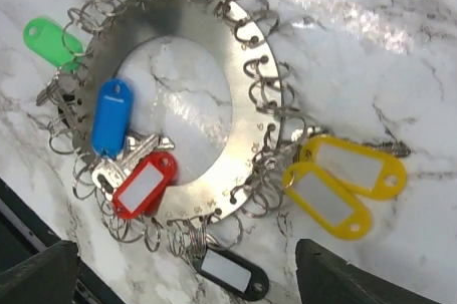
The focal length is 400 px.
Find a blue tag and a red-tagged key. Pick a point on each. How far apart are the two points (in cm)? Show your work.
Blue tag: at (111, 109), depth ≈ 24.1 cm
Red-tagged key: at (154, 174), depth ≈ 23.9 cm
Offset in the image plane ≈ 4.7 cm
Depth offset = 24.1 - 23.9 = 0.2 cm
Distance = √(offset in the image plane² + depth offset²) = √(4.7² + 0.2²) = 4.7 cm
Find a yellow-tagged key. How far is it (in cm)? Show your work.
Position in the image: (314, 190)
Opposite edges: (289, 168), (364, 234)
Span in pixels = √((364 - 289)² + (234 - 168)²) = 100 px
Actual span ≈ 4.9 cm
Depth = focal length × actual span / span in pixels = 400 × 4.9 / 100 = 19.6 cm
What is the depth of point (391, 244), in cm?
18.7
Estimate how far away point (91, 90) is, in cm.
25.1
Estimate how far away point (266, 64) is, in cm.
19.9
